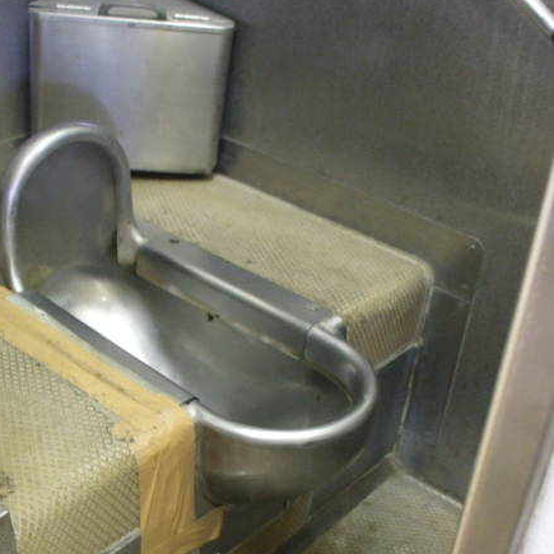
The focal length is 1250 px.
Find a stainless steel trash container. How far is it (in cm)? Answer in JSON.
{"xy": [134, 70], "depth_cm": 221.2}
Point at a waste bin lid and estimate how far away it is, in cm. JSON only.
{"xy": [134, 7], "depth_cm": 220.0}
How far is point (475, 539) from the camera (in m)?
1.120
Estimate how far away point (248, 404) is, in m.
2.051
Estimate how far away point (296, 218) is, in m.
2.271
